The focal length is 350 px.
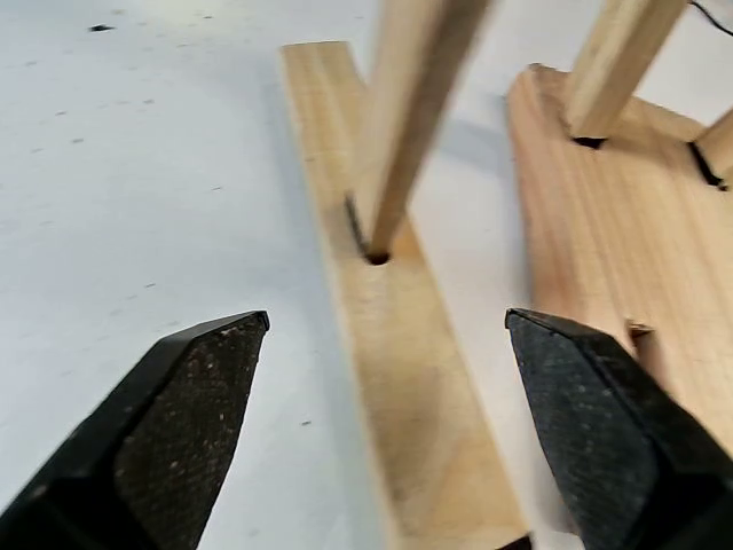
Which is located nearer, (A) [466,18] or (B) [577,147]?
(A) [466,18]

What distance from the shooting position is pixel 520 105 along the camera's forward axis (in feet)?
0.643

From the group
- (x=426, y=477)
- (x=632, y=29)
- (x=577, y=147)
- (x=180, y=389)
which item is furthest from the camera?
(x=577, y=147)

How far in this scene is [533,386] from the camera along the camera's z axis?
84 mm

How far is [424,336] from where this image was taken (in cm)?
11.3

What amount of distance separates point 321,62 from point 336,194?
8.0cm

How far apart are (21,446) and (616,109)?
250 millimetres

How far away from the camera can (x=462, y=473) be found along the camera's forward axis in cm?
9.7

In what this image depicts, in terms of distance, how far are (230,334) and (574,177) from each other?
16.0 centimetres

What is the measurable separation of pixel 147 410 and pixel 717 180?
272mm

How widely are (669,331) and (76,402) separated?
19.7 centimetres

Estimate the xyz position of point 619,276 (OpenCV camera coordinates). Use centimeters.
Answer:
(9.5, -0.8, 13.8)

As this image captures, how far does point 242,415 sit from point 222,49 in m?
0.183

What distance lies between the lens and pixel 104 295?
0.111m

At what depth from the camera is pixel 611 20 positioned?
143mm

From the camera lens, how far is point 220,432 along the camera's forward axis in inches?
2.88

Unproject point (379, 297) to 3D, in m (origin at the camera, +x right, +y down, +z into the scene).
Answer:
(0.001, 0.000, 0.116)

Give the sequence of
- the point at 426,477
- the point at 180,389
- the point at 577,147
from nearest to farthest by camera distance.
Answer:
1. the point at 180,389
2. the point at 426,477
3. the point at 577,147

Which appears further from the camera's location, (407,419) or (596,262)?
(596,262)

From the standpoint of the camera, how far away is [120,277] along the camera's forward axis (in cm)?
11.5

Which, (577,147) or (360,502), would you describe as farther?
(577,147)

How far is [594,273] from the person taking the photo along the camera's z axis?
13.6 centimetres

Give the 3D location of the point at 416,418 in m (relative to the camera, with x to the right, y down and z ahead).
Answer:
(0.011, 0.035, 0.101)
